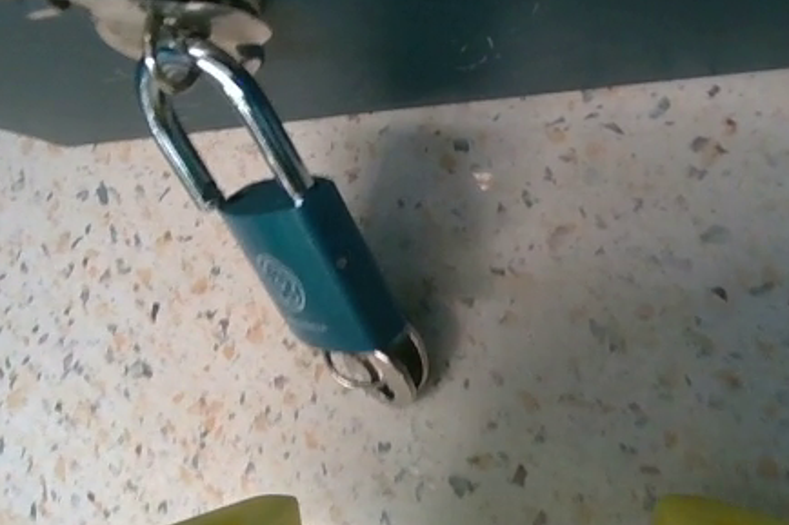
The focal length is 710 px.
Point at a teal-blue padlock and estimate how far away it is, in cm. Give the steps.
Location: (293, 227)
Endpoints: (153, 44), (415, 395)
Size in pixels = sqrt((415 - 153)^2 + (395 - 44)^2) = 438 px
Actual size: about 6.0 cm
Distance from the camera = focal length * actual size / size in pixels = 710 * 6.0 / 438 = 9.7 cm
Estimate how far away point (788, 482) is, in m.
0.095
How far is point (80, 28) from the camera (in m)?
0.086
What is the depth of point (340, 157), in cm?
12.7
